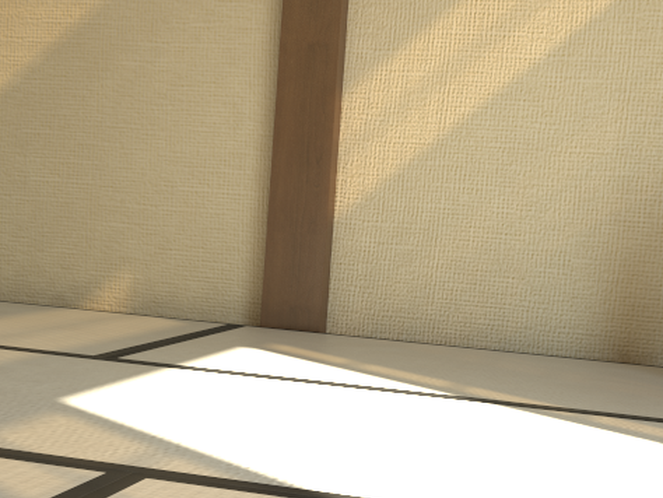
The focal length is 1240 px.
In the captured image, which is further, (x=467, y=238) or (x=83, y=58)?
(x=83, y=58)

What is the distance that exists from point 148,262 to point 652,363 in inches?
61.9

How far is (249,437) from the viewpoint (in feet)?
6.74

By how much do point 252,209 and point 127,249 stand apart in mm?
441

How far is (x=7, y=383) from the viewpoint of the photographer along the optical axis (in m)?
2.40

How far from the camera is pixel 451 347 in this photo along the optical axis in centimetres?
358

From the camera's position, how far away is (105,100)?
13.1ft

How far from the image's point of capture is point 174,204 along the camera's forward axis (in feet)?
12.9

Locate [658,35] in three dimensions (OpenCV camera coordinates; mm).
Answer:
(939, -614, 3552)

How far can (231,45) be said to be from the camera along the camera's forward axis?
3.89 metres

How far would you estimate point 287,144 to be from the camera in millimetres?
3763

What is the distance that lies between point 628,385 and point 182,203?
61.7 inches

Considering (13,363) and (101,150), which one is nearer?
(13,363)

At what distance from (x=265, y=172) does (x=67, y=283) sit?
76 centimetres

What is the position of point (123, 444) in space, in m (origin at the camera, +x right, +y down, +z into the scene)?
(-0.32, 0.30, 1.93)

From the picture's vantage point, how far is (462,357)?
3367 millimetres

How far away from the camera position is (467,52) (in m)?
3.69

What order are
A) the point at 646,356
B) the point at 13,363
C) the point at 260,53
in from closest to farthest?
1. the point at 13,363
2. the point at 646,356
3. the point at 260,53

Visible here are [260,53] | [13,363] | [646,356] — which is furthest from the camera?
[260,53]

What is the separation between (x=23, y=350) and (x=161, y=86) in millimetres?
1318

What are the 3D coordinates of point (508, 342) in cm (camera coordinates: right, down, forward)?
(52, 27, 368)

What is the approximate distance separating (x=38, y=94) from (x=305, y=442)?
237 cm

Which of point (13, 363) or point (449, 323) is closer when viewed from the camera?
point (13, 363)
